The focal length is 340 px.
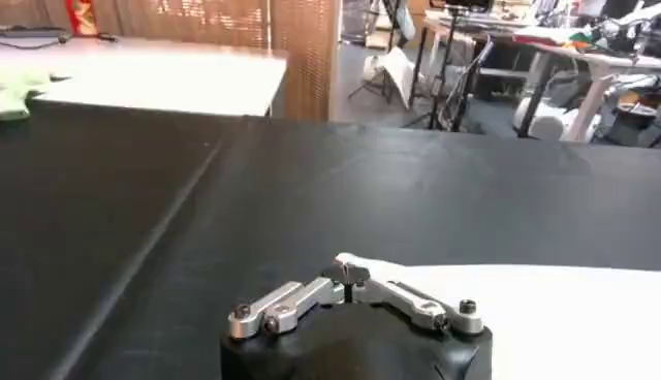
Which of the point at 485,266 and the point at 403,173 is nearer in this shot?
the point at 485,266

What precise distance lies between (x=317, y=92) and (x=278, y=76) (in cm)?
20.2

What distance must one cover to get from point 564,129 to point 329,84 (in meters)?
2.533

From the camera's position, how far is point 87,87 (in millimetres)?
616

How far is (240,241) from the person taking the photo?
29.6 cm

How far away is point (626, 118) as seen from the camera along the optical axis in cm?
278.7

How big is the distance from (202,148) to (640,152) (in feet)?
2.150

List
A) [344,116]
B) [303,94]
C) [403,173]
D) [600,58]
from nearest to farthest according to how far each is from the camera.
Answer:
[403,173]
[303,94]
[600,58]
[344,116]

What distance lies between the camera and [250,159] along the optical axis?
1.381 feet

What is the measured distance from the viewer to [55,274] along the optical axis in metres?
0.250

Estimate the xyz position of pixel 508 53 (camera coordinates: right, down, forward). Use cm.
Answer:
(198.5, -150.4, 371.9)

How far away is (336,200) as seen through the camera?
1.178ft

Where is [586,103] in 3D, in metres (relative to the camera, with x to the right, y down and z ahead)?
(1.240, -0.415, 1.624)

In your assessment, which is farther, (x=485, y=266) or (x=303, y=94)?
(x=303, y=94)

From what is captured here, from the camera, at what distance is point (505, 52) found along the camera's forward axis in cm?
372.2

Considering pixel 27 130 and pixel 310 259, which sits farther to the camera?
pixel 27 130

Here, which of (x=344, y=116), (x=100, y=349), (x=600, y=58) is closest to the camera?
(x=100, y=349)

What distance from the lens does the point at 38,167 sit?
37.1 cm

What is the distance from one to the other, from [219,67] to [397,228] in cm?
68.2

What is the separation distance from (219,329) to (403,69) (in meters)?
3.341

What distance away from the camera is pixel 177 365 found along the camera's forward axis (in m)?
0.200

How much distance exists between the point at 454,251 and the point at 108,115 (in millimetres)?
517

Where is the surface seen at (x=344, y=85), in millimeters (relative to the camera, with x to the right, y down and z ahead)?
(186, -1181, 3835)
